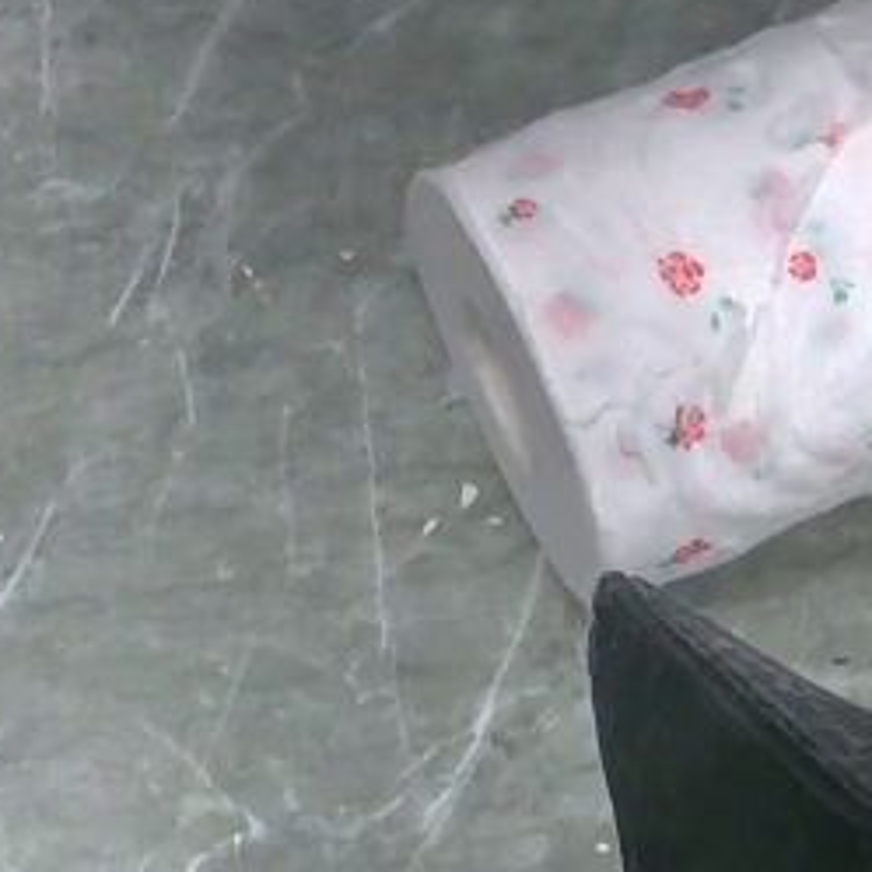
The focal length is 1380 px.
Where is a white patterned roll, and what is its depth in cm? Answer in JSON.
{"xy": [754, 292], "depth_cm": 26.7}
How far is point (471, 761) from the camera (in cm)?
36.9
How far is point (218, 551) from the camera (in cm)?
36.7
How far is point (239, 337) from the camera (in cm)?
36.7
